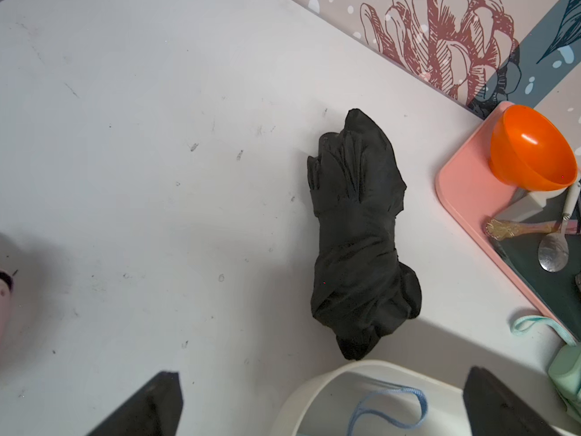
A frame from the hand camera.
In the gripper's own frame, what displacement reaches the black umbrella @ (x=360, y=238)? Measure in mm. 28 millimeters right, 31 millimeters down, 132 millimeters forward
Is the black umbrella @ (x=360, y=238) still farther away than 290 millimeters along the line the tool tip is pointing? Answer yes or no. no
